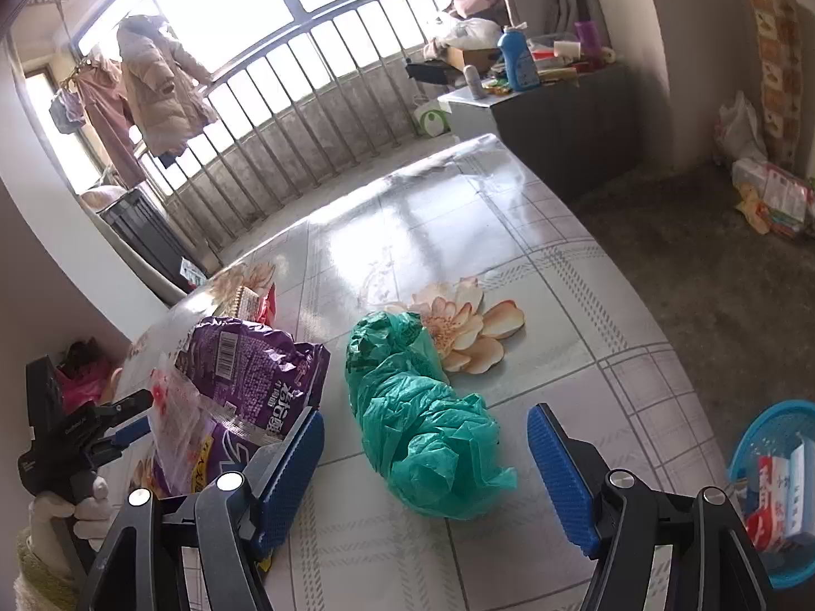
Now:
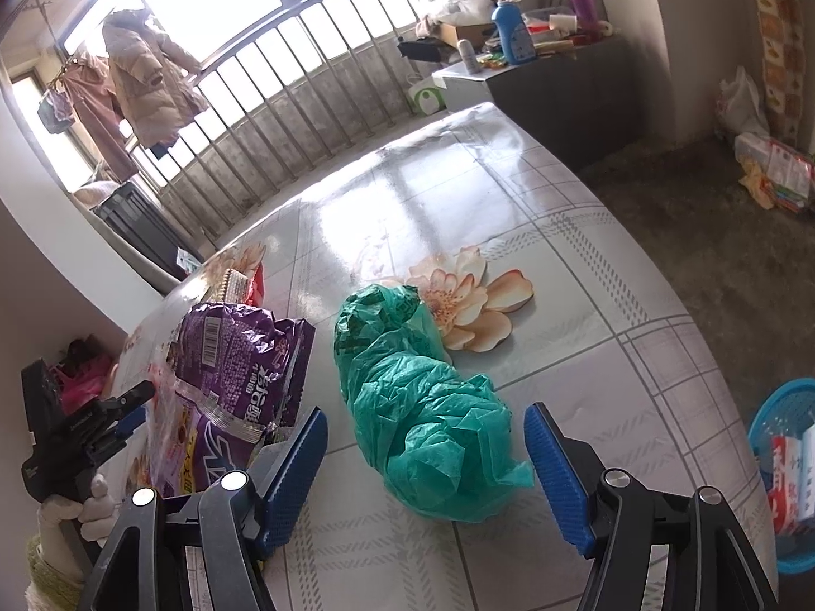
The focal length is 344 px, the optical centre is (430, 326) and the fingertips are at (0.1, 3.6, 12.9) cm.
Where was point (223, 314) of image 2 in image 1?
[241, 331]
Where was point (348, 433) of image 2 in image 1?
[356, 443]
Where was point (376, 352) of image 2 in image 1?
[383, 371]
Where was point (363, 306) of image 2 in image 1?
[372, 331]
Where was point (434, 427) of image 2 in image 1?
[433, 436]
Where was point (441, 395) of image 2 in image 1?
[439, 409]
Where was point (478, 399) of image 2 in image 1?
[471, 414]
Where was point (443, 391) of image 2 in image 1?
[441, 407]
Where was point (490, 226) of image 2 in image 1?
[488, 258]
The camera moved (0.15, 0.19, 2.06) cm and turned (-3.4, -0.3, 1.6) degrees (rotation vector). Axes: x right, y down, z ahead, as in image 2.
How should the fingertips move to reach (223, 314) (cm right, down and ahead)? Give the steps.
In image 1: (241, 331)
Lens distortion: too large to triangulate
Depth ~ 20.8 cm
Right of the camera ~ -14.4 cm
Down from the camera ~ -0.8 cm
Offset = (right, down, depth) - fingertips = (-14.4, -0.8, 20.8) - (0.1, 3.6, 12.9) = (-14.5, -4.4, 7.9) cm
Between the fingers? no
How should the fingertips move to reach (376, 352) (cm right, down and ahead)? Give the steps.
In image 1: (383, 371)
Lens distortion: small
Without the rotation = (383, 371) rotated by (3.4, 0.3, -1.6) degrees = (386, 352)
Disparity in x = 386 - 376 = 10 px
Pixels from centre = 386 - 430 = -44 px
Depth = (focal length * move right - pixels from centre * move ahead) / disparity = (344 * 0.15 - (-44) * 2.06) / 10 = (51.6 - (-90.64)) / 10 = 142.24 / 10 = 14.2 cm
Right of the camera = (x - centre x) * depth / focal length = (376 - 430) * 14.2 / 344 = -2.2 cm
Down from the camera = (y - centre y) * depth / focal length = (352 - 326) * 14.2 / 344 = 1.1 cm
Offset = (right, down, depth) - fingertips = (-2.2, 1.1, 14.2) - (0.1, 3.6, 12.9) = (-2.3, -2.5, 1.3) cm
Between the fingers? no
